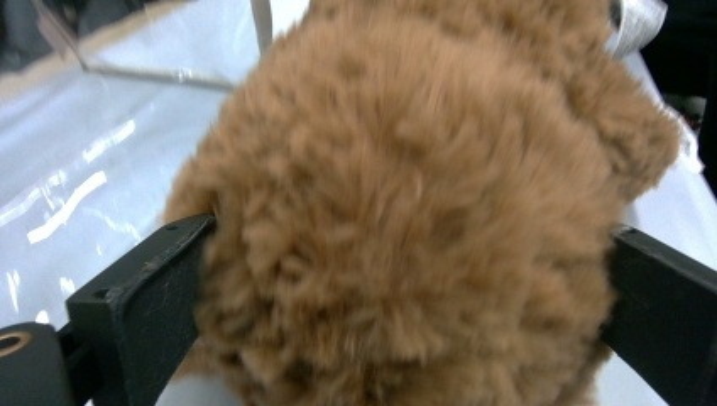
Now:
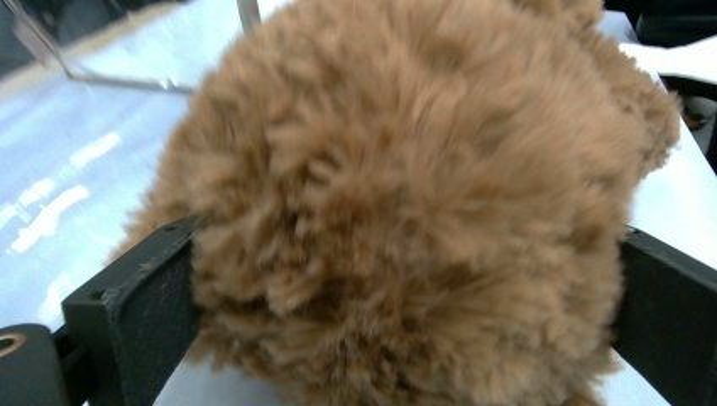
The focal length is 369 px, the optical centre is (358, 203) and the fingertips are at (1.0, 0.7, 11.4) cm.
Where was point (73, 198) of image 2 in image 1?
[94, 185]
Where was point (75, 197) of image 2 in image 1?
[95, 183]
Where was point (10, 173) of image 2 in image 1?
[35, 159]
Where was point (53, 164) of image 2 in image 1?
[74, 151]
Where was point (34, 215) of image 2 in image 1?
[59, 198]
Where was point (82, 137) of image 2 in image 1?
[98, 127]
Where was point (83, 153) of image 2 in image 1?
[101, 141]
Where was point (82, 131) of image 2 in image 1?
[97, 121]
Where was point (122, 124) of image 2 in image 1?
[136, 115]
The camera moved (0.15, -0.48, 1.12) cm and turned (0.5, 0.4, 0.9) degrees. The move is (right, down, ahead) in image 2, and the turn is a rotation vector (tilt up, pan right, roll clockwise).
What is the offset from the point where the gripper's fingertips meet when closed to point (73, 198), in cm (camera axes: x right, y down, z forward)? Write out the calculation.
In image 1: (94, 185)
Lens distortion: small
With the camera's turn undone = (94, 185) rotated by (-0.5, -0.4, -0.9) degrees = (90, 192)
Shift in x = 90 - 73 = 17 px
Pixels from centre = 90 - 358 = -268 px
Depth = (focal length * move right - pixels from centre * move ahead) / shift = (369 * 0.15 - (-268) * 1.12) / 17 = (55.35 - (-300.16)) / 17 = 355.51 / 17 = 20.9 cm
Right of the camera ≈ -16.4 cm
Down from the camera ≈ -0.3 cm
Offset = (right, down, depth) - fingertips = (-16.4, -0.3, 20.9) - (1.0, 0.7, 11.4) = (-17.4, -1.0, 9.5) cm
Between the fingers? no
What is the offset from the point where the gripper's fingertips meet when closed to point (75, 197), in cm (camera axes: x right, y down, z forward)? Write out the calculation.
In image 1: (95, 183)
Lens distortion: small
With the camera's turn undone = (95, 183) rotated by (-0.5, -0.4, -0.9) degrees = (91, 190)
Shift in x = 91 - 75 = 16 px
Pixels from centre = 91 - 358 = -267 px
Depth = (focal length * move right - pixels from centre * move ahead) / shift = (369 * 0.15 - (-267) * 1.12) / 16 = (55.35 - (-299.04)) / 16 = 354.39 / 16 = 22.1 cm
Right of the camera ≈ -17.2 cm
Down from the camera ≈ -0.4 cm
Offset = (right, down, depth) - fingertips = (-17.2, -0.4, 22.1) - (1.0, 0.7, 11.4) = (-18.2, -1.1, 10.7) cm
Between the fingers? no
